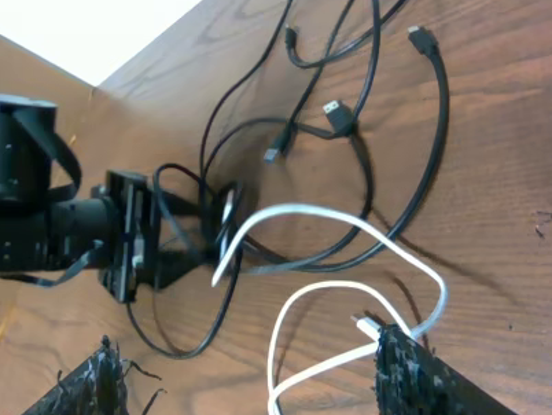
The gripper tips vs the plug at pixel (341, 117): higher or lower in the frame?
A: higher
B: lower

B: lower

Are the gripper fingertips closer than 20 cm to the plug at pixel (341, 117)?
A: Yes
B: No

B: No

